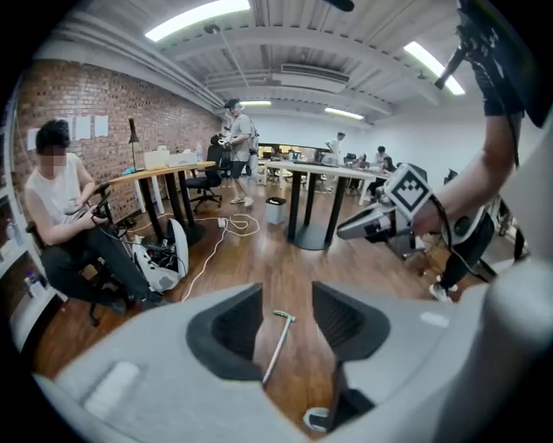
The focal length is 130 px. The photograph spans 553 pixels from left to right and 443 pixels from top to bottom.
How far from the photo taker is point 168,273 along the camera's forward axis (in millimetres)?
597

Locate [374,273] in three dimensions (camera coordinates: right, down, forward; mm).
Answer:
(791, 462, 892)

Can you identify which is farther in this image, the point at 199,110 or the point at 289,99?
the point at 289,99

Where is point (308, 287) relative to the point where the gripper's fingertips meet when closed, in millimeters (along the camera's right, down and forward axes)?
(188, 408, 684)

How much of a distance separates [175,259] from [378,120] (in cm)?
553.2

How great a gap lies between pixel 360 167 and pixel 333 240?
2.50 metres

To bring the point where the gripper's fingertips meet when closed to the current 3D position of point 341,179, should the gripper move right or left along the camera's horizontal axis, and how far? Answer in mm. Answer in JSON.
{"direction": "right", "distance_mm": 513}

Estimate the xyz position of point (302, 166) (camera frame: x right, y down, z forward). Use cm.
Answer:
(14.3, -31.5, 75.4)

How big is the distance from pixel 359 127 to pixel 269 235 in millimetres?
5057

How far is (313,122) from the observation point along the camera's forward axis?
379.3 cm

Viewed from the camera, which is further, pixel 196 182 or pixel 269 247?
pixel 196 182

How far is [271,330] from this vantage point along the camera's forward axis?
536mm

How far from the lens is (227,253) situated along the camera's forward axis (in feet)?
3.39

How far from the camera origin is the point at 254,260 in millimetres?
988

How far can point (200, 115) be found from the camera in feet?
8.62

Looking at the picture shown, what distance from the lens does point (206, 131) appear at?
3.09 meters

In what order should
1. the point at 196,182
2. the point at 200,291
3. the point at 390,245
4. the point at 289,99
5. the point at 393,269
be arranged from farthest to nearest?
the point at 289,99
the point at 196,182
the point at 390,245
the point at 393,269
the point at 200,291

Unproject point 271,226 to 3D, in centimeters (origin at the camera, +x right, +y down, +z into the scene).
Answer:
(-8.7, 9.1, 149.6)

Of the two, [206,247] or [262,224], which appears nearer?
[206,247]

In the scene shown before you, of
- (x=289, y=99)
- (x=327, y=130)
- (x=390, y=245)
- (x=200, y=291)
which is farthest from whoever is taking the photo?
(x=327, y=130)

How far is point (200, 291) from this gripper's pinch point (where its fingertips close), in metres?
0.86

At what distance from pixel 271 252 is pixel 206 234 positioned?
70.3cm

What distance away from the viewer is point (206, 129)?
10.053 ft

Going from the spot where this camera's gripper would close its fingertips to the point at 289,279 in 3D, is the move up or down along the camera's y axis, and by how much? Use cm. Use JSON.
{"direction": "down", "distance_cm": 36.8}

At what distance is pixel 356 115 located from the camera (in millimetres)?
2837

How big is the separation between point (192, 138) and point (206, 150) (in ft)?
2.59

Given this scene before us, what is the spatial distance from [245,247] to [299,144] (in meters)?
4.26
